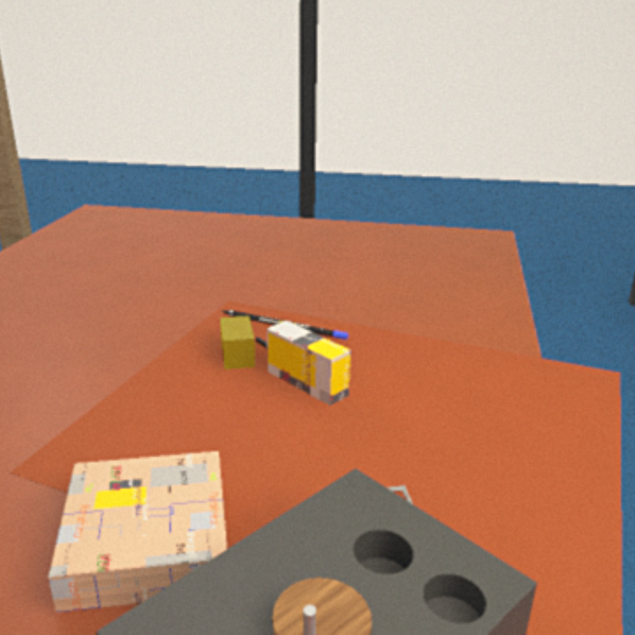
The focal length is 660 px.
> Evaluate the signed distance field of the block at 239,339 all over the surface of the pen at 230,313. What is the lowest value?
1.8in
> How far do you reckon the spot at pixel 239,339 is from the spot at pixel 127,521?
9.6in
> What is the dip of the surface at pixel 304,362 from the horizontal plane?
90°
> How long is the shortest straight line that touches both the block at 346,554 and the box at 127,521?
0.4in
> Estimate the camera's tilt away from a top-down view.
65°
